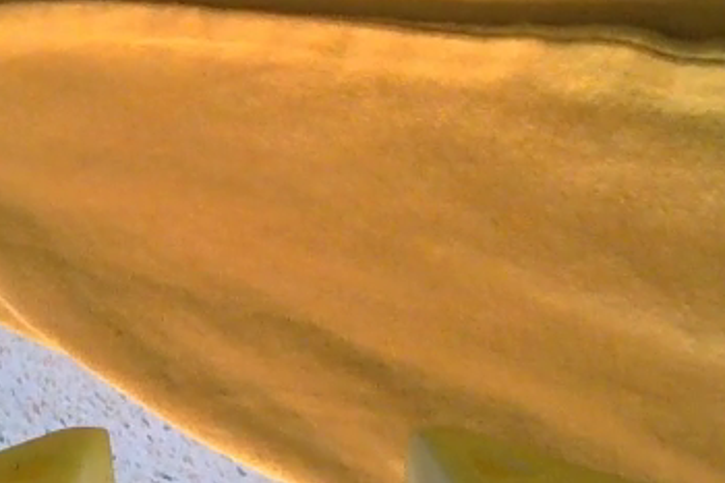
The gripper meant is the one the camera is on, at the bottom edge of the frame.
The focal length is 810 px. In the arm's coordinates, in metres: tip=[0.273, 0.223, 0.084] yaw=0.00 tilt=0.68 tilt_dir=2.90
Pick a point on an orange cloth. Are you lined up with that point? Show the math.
Orange cloth: pixel (208, 15)
Where the gripper would land if lowered straight down: (501, 255)
Error right in the image: about -0.066 m
Error up in the image: about 0.039 m
Image right, in the arm's axes = (cos(yaw), sin(yaw)) = (cos(0.00), sin(0.00)) = (1.000, 0.000)
Image up, in the arm's axes = (-sin(yaw), cos(yaw)) = (0.000, 1.000)
Move = error right * image right + error up * image up = -0.066 * (1.000, 0.000) + 0.039 * (0.000, 1.000) = (-0.066, 0.039) m
Goal = tip + move = (0.273, 0.223) + (-0.066, 0.039) = (0.207, 0.262) m
Distance to move = sqrt((-0.066)^2 + 0.039^2) = 0.077 m
Lined up (within 0.02 m)? 0.077 >= 0.02, so no
